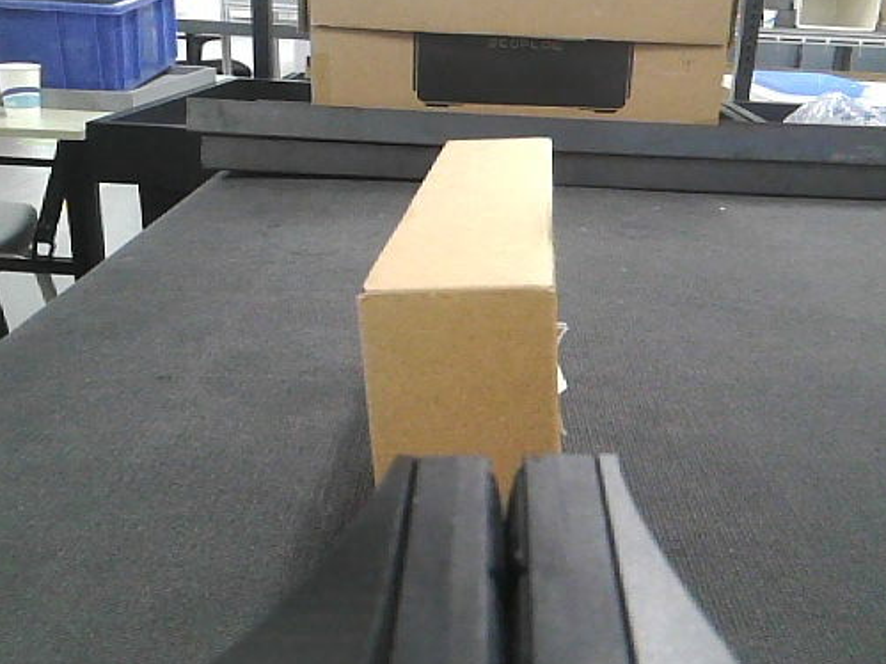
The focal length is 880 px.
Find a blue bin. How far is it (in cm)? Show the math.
Location: (63, 34)
Edge pixels: (60, 2), (62, 89)
Apparent size = sqrt((62 - 60)**2 + (89 - 2)**2) = 87 px
True size ~ 15.2 cm
Distance from the camera = focal length * true size / apparent size = 880 * 15.2 / 87 = 153.7 cm
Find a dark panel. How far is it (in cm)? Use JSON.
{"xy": [524, 73], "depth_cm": 99.3}
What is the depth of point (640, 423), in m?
0.482
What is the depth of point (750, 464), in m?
0.448
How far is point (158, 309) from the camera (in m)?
0.615
